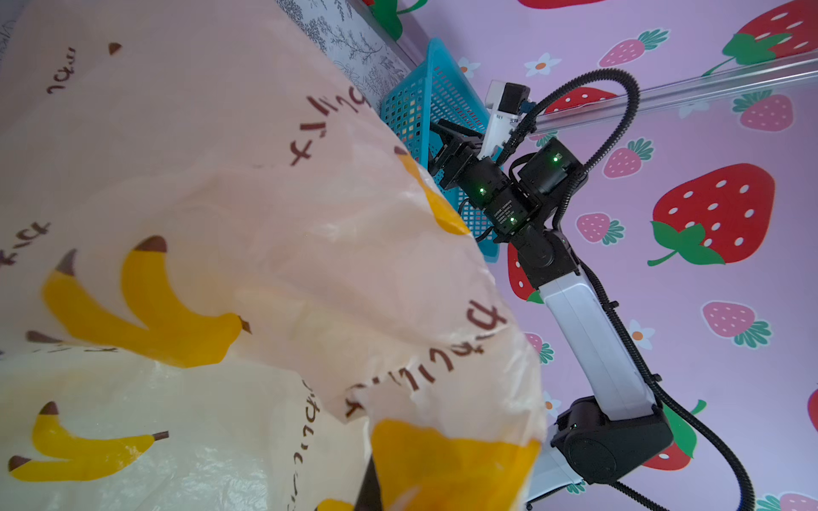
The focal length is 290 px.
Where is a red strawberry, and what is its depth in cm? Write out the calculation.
Location: (711, 215)
Edge pixels: (710, 172), (712, 263)
Size in pixels = √((712 − 710)² + (263 − 172)²) = 91 px
Physical size ≈ 17.2 cm
Depth = focal length × physical size / size in pixels = 290 × 17.2 / 91 = 54.8 cm
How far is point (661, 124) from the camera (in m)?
0.620
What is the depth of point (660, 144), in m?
0.619
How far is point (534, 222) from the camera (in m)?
0.381
